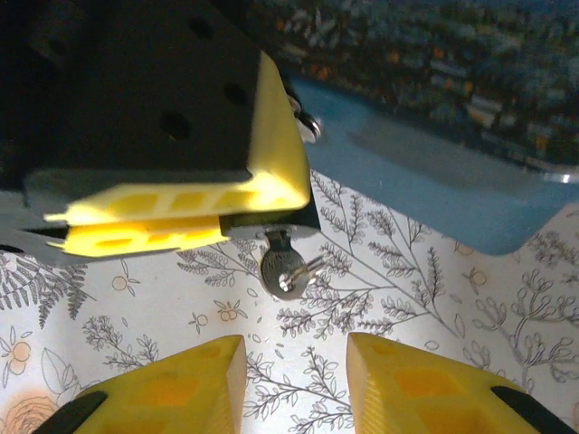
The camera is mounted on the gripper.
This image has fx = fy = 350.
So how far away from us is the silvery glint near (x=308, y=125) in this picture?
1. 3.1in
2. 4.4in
2.
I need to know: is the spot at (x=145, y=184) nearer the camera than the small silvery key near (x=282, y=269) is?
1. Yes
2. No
1.
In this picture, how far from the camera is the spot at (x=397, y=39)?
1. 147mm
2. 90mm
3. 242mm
2.
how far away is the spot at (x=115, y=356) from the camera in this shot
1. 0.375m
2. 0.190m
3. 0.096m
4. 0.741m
2.
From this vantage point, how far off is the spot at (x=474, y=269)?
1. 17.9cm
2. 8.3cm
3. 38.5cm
1.
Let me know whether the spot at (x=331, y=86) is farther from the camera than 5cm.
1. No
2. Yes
2.
